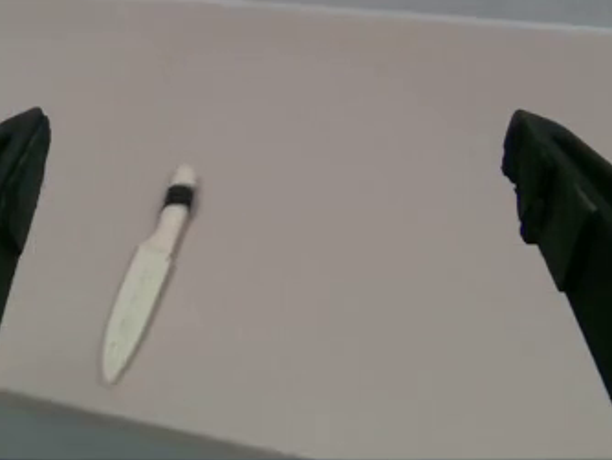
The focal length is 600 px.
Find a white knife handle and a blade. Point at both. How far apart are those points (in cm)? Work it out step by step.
White knife handle: pixel (182, 187), depth ~ 48.6 cm
Blade: pixel (145, 277), depth ~ 43.1 cm
Gap in the image plane ~ 6.4 cm
Depth gap = 48.6 - 43.1 = 5.5 cm
Total distance = sqrt(gap in the image plane**2 + depth gap**2) = sqrt(6.4**2 + 5.5**2) = 8.4 cm
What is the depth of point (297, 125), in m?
0.56
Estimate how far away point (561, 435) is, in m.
0.34
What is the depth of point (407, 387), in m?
0.37
